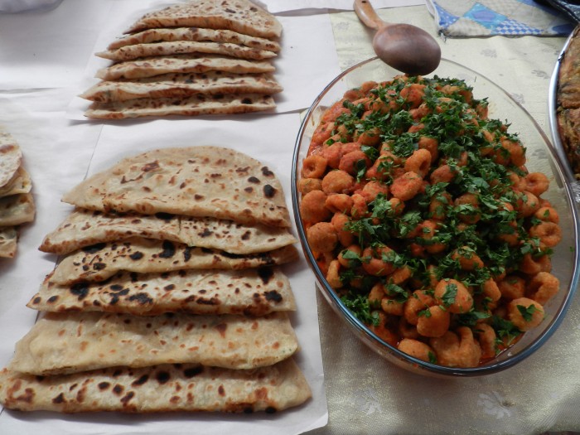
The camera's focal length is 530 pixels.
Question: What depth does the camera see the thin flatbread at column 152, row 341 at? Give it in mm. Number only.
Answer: 456

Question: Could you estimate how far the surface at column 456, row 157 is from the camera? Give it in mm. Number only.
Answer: 462

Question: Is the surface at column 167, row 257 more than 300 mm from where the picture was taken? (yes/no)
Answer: Yes.

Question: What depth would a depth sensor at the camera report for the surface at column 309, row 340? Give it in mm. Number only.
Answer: 480

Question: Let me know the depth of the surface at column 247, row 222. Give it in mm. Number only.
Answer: 516

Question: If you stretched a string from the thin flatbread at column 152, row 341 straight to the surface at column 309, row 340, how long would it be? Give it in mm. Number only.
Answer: 139

